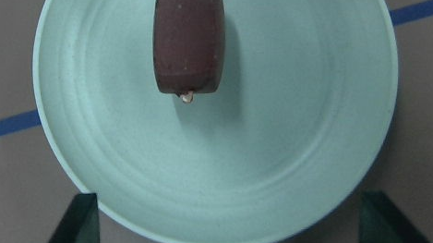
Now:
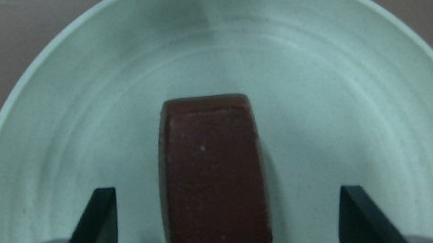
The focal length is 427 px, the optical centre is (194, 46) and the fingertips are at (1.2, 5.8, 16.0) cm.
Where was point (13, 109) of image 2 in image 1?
out of view
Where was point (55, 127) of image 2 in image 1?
out of view
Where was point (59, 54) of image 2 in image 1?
out of view
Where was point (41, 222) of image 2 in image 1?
[79, 55]
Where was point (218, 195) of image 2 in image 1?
[186, 35]
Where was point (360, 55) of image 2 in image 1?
out of view
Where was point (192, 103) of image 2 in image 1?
out of view
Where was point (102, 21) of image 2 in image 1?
out of view
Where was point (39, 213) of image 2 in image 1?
[78, 49]
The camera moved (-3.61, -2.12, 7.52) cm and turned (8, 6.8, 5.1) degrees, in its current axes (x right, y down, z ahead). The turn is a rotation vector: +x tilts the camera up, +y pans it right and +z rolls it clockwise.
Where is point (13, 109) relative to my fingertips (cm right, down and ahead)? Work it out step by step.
Same point in image 1: out of view, so can't triangulate
Estimated depth ≈ 15.9 cm
Right of the camera = (x − centre x) × depth ÷ focal length = (13 − 194) × 15.9 ÷ 427 = -6.7 cm
Down from the camera = (y − centre y) × depth ÷ focal length = (109 − 46) × 15.9 ÷ 427 = 2.3 cm
From the fingertips = (right, down, depth) − fingertips = (-6.7, 2.3, 15.9) − (1.2, 5.8, 16.0) = (-7.9, -3.5, -0.1) cm
Between the fingers? no
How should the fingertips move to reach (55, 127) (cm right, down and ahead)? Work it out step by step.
Same point in image 1: out of view, so can't triangulate
Estimated depth ≈ 17.1 cm
Right of the camera = (x − centre x) × depth ÷ focal length = (55 − 194) × 17.1 ÷ 427 = -5.6 cm
Down from the camera = (y − centre y) × depth ÷ focal length = (127 − 46) × 17.1 ÷ 427 = 3.2 cm
From the fingertips = (right, down, depth) − fingertips = (-5.6, 3.2, 17.1) − (1.2, 5.8, 16.0) = (-6.8, -2.6, 1.1) cm
Between the fingers? no
